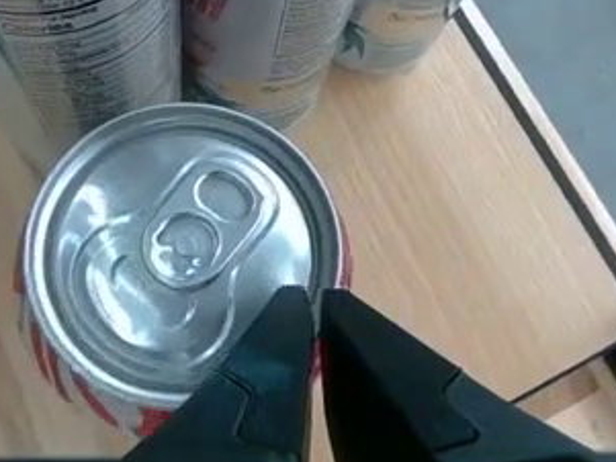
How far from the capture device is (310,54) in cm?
20.3

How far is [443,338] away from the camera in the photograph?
0.245 m

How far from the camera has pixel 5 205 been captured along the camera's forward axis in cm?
27.5

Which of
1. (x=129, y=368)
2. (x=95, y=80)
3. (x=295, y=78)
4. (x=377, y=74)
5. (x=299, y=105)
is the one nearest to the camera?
(x=129, y=368)

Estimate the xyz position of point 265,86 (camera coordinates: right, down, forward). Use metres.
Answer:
(-0.014, -0.047, 0.213)

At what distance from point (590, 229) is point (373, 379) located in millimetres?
227

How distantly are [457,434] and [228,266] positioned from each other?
0.060m

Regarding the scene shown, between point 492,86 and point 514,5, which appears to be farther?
point 514,5

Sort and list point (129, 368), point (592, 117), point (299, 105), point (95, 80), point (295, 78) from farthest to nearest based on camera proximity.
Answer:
1. point (592, 117)
2. point (299, 105)
3. point (295, 78)
4. point (95, 80)
5. point (129, 368)

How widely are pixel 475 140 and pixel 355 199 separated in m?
0.058

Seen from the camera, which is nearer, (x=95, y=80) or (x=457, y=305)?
(x=95, y=80)

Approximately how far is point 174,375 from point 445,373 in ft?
0.165

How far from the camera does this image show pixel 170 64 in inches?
6.80

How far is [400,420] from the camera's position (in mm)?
67

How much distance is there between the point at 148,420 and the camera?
109 millimetres

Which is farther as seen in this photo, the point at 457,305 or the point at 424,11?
the point at 457,305

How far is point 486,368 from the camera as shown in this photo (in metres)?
0.244

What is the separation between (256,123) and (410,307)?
0.140 metres

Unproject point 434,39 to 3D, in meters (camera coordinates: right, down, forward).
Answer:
(0.050, -0.076, 0.264)

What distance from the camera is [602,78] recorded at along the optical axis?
4.483ft

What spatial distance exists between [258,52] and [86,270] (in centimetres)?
10.3

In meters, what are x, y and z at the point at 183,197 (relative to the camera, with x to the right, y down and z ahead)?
(-0.022, -0.006, 0.116)

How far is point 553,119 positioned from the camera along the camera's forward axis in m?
1.322
